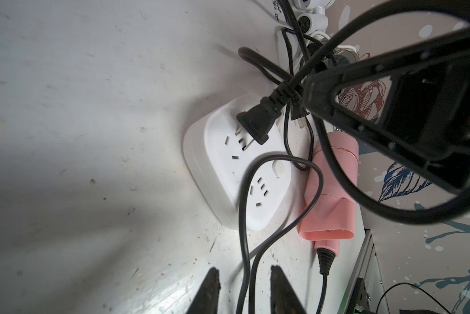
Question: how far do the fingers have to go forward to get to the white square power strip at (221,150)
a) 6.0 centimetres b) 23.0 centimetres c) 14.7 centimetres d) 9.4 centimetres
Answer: a

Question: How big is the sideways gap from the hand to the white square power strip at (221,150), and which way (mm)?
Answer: left by 16 millimetres

